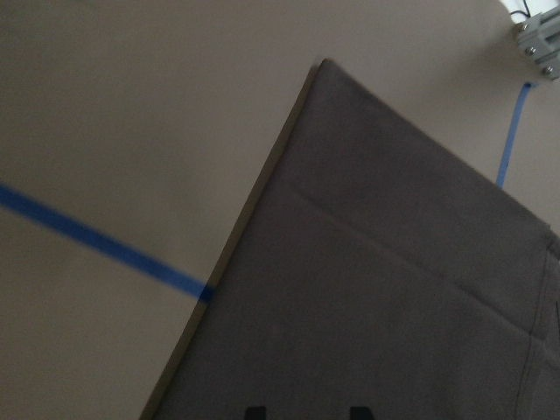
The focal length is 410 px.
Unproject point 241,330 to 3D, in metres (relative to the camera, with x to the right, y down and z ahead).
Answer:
(-0.023, 0.071, 0.244)

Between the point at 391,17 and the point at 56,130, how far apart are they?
10.86 inches

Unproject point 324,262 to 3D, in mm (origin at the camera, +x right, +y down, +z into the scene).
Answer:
(30, 34, 277)

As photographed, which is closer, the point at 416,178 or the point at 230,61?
the point at 230,61

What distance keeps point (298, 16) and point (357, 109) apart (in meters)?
0.080

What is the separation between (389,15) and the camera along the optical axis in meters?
0.342

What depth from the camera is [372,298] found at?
293 millimetres

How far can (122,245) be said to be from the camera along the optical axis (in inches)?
8.67

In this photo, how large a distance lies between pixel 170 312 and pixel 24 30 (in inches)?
6.66

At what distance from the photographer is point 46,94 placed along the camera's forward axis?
21.3 cm

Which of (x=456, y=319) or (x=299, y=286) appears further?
(x=456, y=319)

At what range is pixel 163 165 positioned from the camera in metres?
0.236

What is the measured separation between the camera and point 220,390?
0.234 metres

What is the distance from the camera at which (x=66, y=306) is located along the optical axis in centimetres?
20.4

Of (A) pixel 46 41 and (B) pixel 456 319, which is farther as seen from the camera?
(B) pixel 456 319

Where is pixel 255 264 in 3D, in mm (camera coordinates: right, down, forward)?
(-15, 33, 254)

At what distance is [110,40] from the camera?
0.763 ft

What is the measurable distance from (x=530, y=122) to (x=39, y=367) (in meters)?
0.465

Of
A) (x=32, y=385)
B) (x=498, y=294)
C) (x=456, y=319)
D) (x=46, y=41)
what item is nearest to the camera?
(x=32, y=385)

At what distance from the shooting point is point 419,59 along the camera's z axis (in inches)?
13.83

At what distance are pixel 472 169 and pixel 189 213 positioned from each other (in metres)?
0.259

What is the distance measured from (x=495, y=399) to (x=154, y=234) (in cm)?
30.9

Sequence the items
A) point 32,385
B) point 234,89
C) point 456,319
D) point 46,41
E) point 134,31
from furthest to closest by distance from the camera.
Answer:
1. point 456,319
2. point 234,89
3. point 134,31
4. point 46,41
5. point 32,385
